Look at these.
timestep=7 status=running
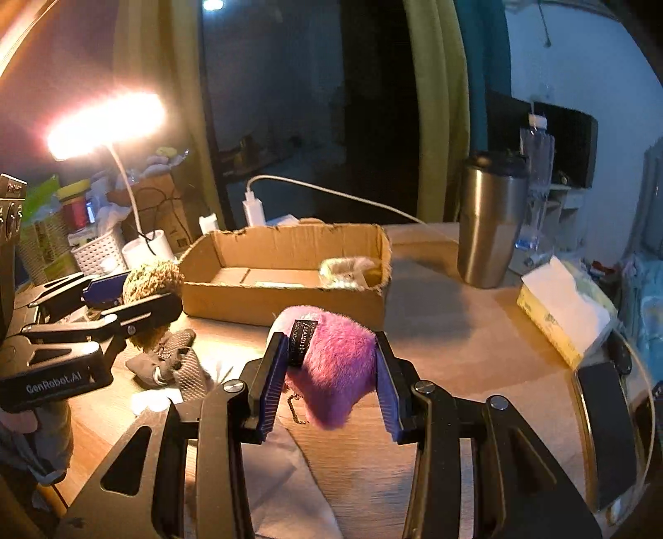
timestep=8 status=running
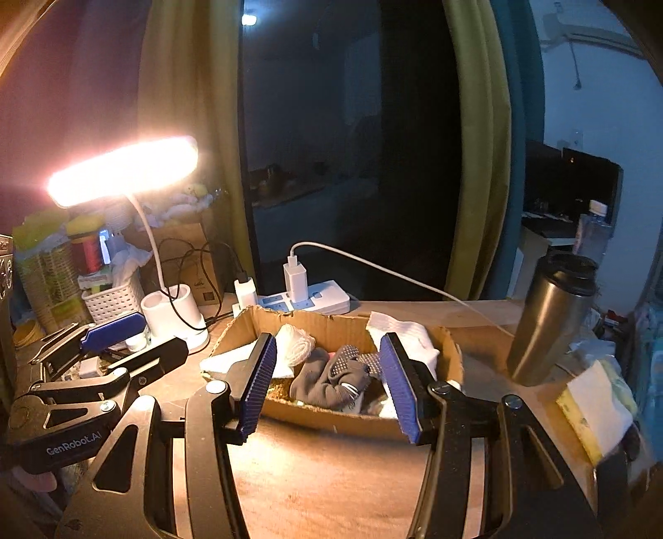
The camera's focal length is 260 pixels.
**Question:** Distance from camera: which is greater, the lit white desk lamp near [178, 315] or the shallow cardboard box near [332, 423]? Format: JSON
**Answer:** {"estimate": "lit white desk lamp"}

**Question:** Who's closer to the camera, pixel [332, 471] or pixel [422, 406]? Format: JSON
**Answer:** {"estimate": "pixel [422, 406]"}

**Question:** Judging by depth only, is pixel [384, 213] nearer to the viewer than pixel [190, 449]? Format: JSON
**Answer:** {"estimate": false}

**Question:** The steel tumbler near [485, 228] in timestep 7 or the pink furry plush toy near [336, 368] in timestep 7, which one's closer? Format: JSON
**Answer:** {"estimate": "pink furry plush toy"}

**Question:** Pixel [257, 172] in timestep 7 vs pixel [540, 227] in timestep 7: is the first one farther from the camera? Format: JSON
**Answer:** {"estimate": true}

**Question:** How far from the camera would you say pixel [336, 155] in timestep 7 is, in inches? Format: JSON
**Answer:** {"estimate_in": 32}

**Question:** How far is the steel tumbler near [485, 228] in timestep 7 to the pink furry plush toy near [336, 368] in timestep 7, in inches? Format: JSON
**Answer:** {"estimate_in": 10}

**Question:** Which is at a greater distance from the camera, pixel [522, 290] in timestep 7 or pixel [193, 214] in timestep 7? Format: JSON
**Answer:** {"estimate": "pixel [193, 214] in timestep 7"}

